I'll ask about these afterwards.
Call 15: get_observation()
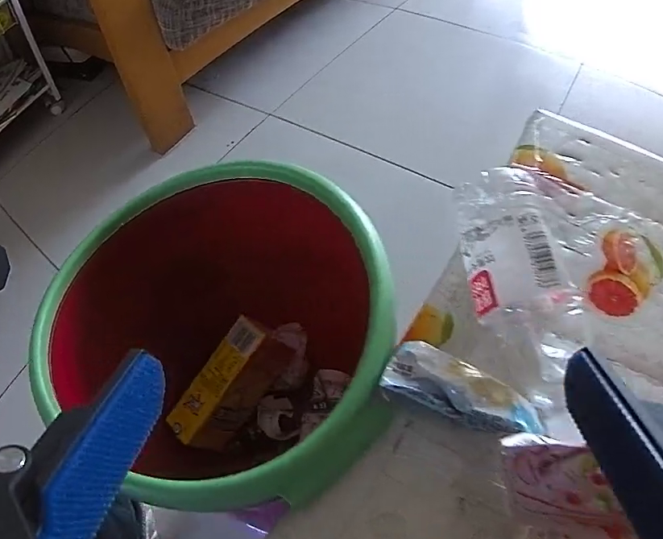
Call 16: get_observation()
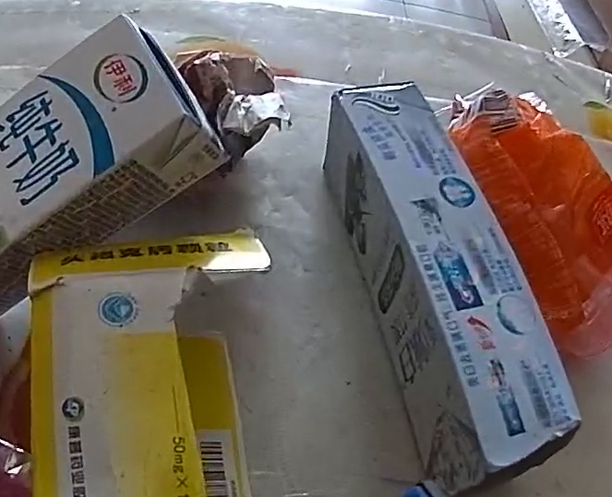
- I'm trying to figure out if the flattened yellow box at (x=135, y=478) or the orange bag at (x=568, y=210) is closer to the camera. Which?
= flattened yellow box
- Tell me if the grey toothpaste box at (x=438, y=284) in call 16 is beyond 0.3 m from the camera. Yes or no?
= No.
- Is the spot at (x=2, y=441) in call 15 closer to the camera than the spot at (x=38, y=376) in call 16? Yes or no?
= No.
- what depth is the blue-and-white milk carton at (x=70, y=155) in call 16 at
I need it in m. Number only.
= 0.160
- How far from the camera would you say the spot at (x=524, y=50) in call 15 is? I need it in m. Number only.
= 1.185
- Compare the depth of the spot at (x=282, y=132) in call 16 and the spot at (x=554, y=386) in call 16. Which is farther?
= spot at (x=282, y=132) in call 16
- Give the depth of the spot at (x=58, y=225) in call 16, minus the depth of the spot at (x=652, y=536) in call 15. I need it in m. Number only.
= 0.101
